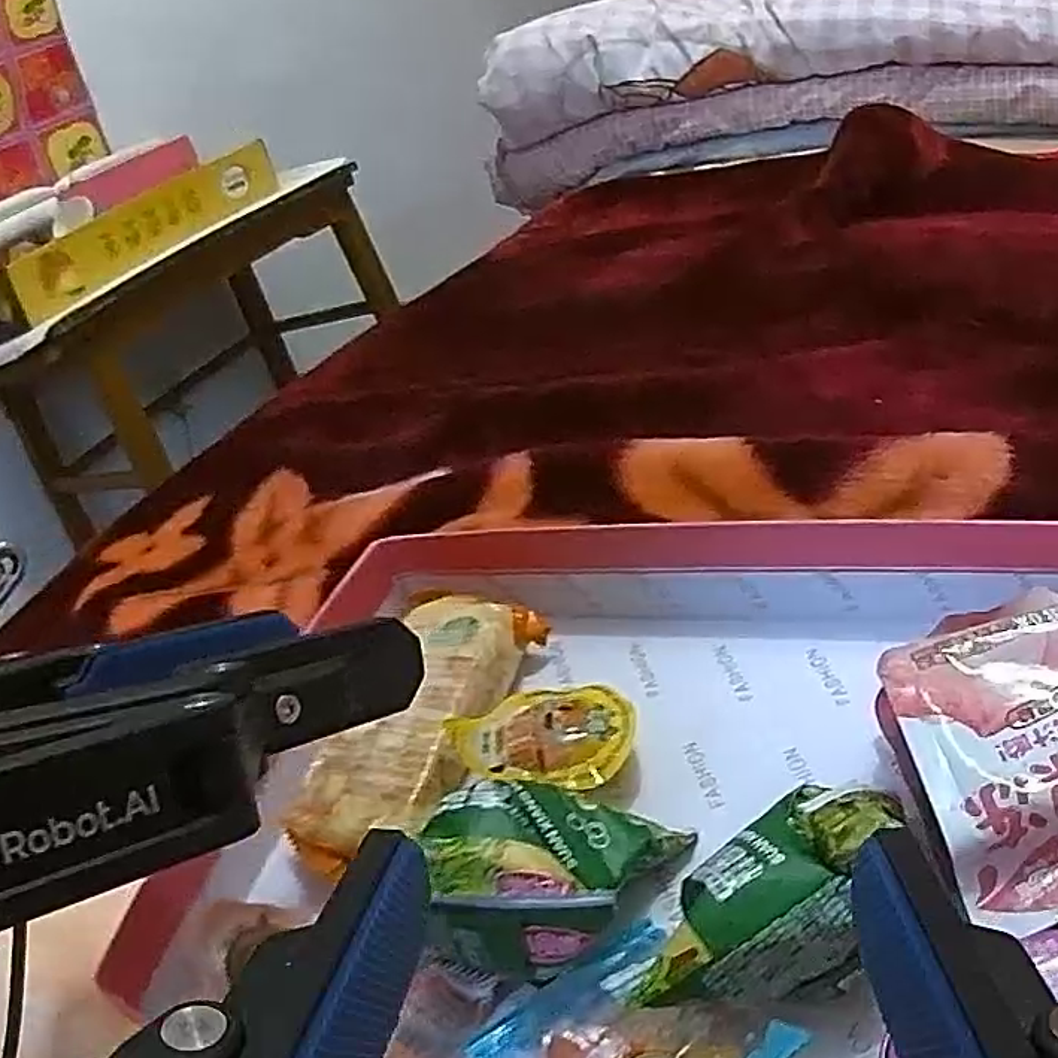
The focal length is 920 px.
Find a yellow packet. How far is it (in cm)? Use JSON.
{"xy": [572, 736], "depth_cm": 22.6}
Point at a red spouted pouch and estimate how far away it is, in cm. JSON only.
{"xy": [1054, 728], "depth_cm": 17.5}
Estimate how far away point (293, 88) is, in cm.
160.1
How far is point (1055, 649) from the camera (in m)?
0.186
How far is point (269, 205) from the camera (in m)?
1.178
